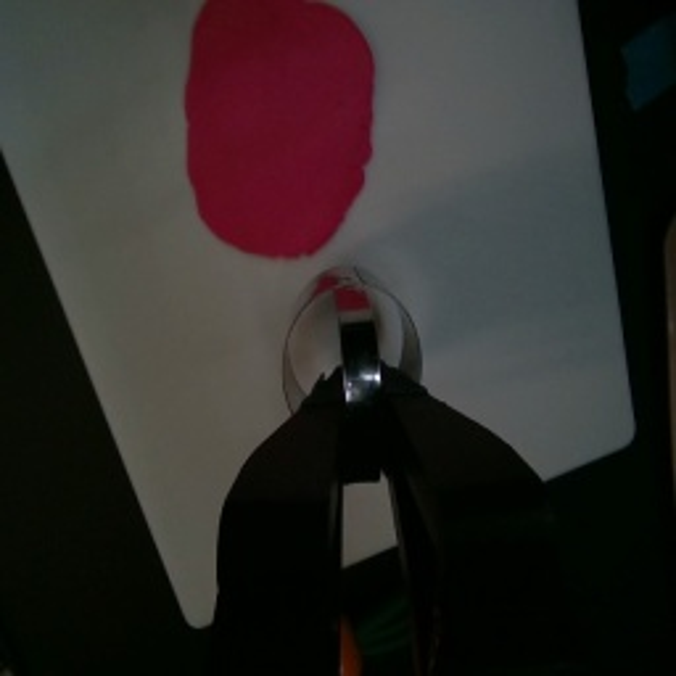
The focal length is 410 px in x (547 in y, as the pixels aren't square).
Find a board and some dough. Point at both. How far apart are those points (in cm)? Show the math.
Board: pixel (503, 238), depth ≈ 20.1 cm
Dough: pixel (275, 120), depth ≈ 18.3 cm
Offset in the image plane ≈ 11.4 cm
Depth offset = 20.1 - 18.3 = 1.8 cm
Distance = √(offset in the image plane² + depth offset²) = √(11.4² + 1.8²) = 11.5 cm
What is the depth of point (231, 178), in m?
0.187
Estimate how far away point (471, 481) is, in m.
0.076
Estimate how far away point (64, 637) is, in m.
0.228
